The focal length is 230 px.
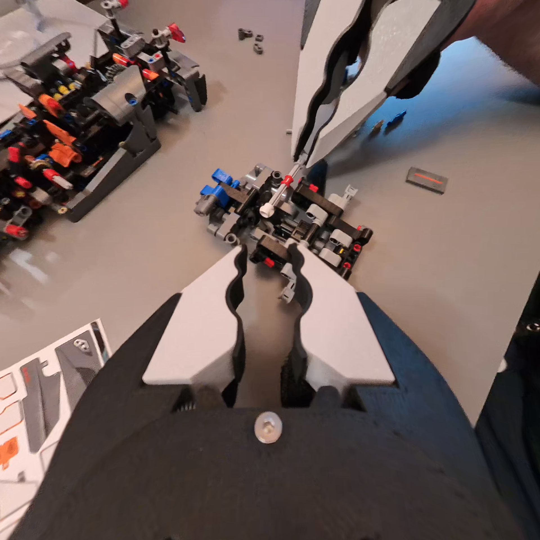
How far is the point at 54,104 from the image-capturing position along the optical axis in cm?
16.3

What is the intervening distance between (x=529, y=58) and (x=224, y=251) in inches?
12.27

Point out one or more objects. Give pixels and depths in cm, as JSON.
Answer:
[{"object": "axle", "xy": [280, 193], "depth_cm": 16.6}, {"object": "blue pin", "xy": [396, 118], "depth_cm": 21.7}, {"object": "grey table", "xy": [175, 263], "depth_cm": 17.3}, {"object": "sticker sheet", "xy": [44, 394], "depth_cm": 14.1}, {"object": "dark flat tile", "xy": [426, 180], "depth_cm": 19.5}]

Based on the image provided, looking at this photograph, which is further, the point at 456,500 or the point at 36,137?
the point at 36,137

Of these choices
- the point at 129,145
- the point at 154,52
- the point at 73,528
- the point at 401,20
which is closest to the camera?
the point at 73,528

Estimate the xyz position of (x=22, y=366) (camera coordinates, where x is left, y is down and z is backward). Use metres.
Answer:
(0.161, 0.062, -0.147)

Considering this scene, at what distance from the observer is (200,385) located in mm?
63

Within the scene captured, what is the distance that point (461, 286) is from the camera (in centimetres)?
16.6

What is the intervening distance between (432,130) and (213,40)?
0.27 metres

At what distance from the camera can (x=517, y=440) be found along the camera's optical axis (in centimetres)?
16.9

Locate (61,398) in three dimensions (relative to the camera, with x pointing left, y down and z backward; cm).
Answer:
(13.0, 8.0, -14.1)

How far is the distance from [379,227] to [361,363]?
14.6 cm

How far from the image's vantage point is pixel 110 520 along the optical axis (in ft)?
0.12

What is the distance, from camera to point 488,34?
188mm

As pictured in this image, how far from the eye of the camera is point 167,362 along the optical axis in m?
0.07

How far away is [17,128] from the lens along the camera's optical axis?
166mm

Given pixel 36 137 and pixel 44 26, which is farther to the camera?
pixel 44 26

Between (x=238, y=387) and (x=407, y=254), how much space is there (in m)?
0.16
